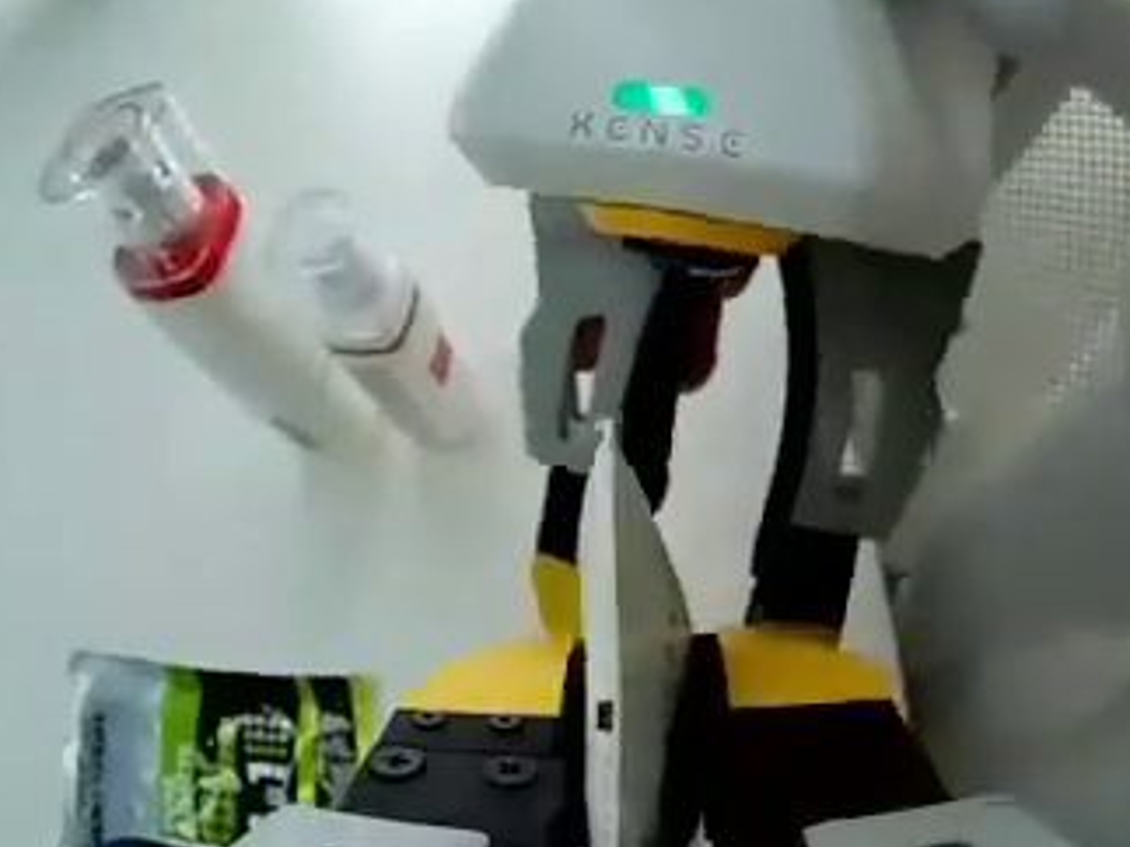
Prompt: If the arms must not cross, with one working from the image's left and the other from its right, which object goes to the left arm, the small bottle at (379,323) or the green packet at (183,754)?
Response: The green packet.

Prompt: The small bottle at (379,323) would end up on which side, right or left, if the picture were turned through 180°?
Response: Right.

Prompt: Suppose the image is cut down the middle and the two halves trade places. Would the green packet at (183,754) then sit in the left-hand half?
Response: No.

